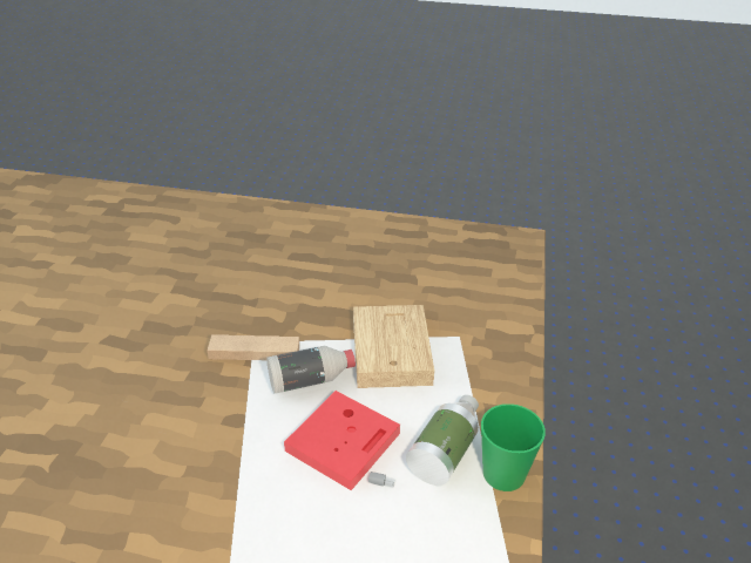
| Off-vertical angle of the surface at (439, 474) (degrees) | 0 deg |
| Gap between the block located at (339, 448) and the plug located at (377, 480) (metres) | 0.008 m |
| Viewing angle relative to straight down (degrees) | 52 deg |
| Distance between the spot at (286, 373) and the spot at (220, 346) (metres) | 0.156 m |
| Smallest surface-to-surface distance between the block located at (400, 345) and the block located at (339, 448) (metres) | 0.041 m |
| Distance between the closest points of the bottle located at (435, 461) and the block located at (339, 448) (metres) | 0.042 m |
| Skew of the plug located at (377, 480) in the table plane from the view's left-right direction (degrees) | 16 deg |
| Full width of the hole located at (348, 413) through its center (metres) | 0.017 m |
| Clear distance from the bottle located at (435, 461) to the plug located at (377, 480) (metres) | 0.025 m |
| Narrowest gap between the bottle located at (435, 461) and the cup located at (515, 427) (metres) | 0.022 m |
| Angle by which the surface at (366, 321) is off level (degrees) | 0 deg |
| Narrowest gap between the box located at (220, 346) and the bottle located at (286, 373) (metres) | 0.020 m |
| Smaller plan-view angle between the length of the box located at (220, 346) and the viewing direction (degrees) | 90 deg |
